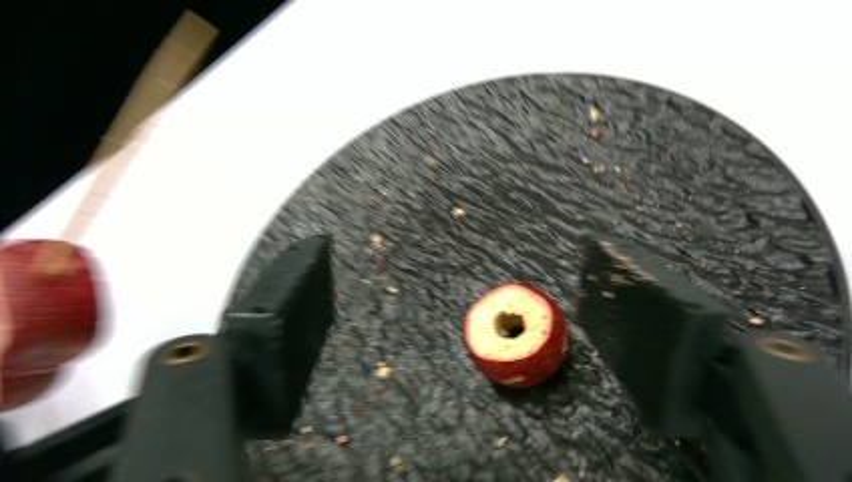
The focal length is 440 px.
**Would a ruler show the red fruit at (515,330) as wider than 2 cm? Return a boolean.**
true

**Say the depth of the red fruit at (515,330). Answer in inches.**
Roughly 5.2 in from the viewpoint.

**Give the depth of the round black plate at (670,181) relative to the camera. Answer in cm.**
The camera is 14.9 cm from the round black plate at (670,181).

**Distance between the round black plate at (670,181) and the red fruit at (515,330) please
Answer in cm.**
That's roughly 7.6 cm.

